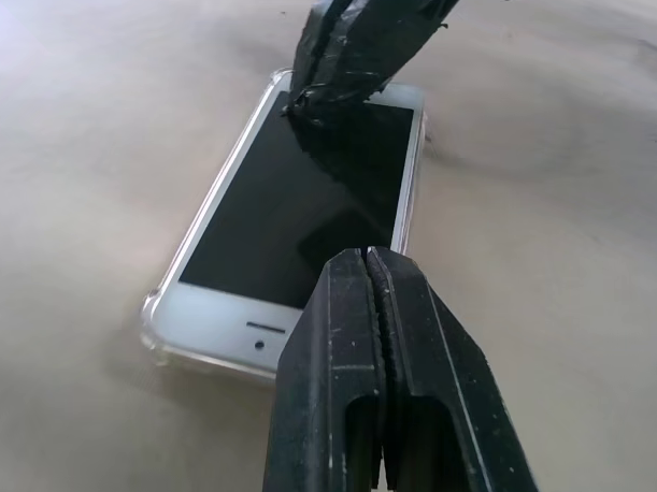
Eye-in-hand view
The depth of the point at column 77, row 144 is 13.4 centimeters.
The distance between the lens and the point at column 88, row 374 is 9.2 centimeters.
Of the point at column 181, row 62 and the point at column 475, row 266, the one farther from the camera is the point at column 181, row 62.
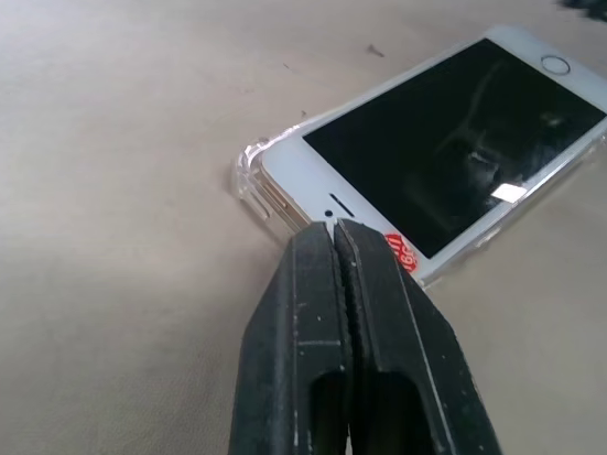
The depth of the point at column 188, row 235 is 10.8 centimeters.
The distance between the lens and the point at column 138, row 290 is 9.7 centimeters.
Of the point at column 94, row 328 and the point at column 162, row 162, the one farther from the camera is the point at column 162, row 162.
